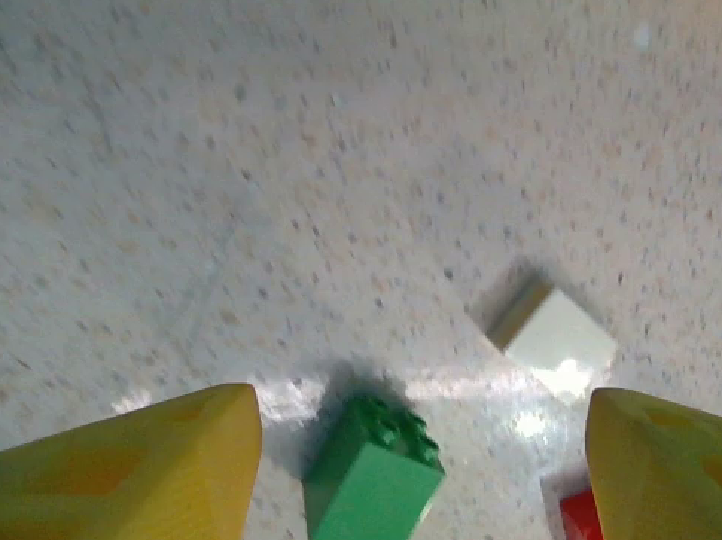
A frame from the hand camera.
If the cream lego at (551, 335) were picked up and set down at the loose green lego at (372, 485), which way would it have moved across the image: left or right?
left

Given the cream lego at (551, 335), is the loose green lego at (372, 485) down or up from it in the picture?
down

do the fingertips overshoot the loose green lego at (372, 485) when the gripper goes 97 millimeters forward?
yes

